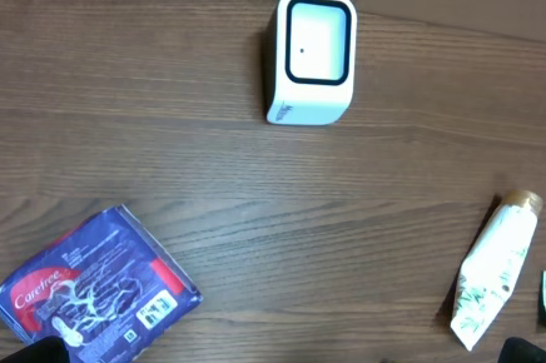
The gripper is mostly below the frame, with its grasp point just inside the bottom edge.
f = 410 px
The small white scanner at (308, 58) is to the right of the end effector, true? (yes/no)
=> yes
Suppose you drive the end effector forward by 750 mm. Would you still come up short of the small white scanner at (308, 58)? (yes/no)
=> no
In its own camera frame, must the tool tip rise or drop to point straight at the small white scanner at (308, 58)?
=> up
